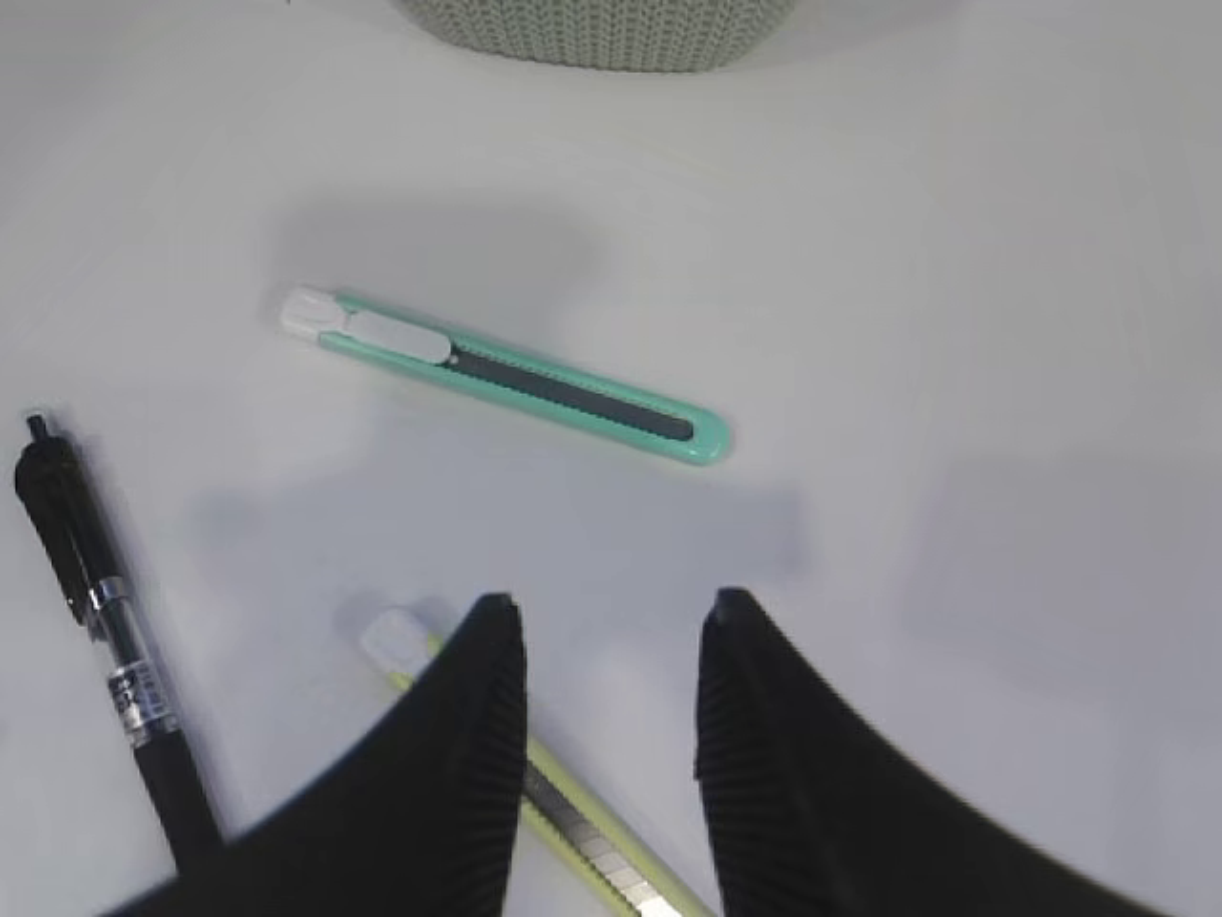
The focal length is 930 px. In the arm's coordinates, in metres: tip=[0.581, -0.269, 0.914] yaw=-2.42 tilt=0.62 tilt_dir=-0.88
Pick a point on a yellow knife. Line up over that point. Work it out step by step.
Yellow knife: at (575, 822)
Spot straight below the gripper: (586, 611)
Error right in the image ≈ -0.004 m
Error up in the image ≈ -0.050 m
Image right, in the arm's axes = (cos(yaw), sin(yaw)) = (cos(-2.42), sin(-2.42)) = (-0.751, -0.661)
Image up, in the arm's axes = (-sin(yaw), cos(yaw)) = (0.661, -0.751)
Move = error right × image right + error up × image up = -0.004 × (-0.751, -0.661) + (-0.050) × (0.661, -0.751) = (-0.030, 0.040) m
New position = tip + move = (0.581, -0.269) + (-0.030, 0.040) = (0.551, -0.229) m
Distance to move = √((-0.030)² + 0.040²) = 0.050 m
Already lined up (within 0.02 m)? 0.050 ≥ 0.02, so no
